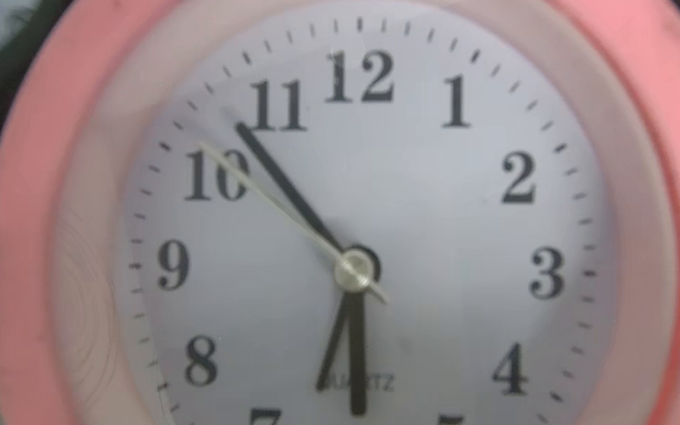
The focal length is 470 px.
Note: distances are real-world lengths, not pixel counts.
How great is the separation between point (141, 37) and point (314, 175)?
33 mm

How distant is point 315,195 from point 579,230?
0.140 feet

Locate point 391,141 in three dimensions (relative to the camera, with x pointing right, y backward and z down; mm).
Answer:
(9, -78, -11)

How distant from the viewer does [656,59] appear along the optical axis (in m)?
0.06

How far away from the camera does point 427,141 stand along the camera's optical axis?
7.7 centimetres

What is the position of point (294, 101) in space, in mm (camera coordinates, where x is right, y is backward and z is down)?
(-7, -80, -18)

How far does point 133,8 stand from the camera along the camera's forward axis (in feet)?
0.24

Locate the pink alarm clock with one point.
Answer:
[355, 261]

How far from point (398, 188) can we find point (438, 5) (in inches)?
1.13

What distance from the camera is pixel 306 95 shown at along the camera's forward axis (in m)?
0.08

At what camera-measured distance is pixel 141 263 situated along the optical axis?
79 mm

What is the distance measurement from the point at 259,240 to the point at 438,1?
47 millimetres

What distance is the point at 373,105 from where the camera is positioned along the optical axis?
78 millimetres

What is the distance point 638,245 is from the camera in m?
0.07

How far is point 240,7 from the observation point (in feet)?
0.25
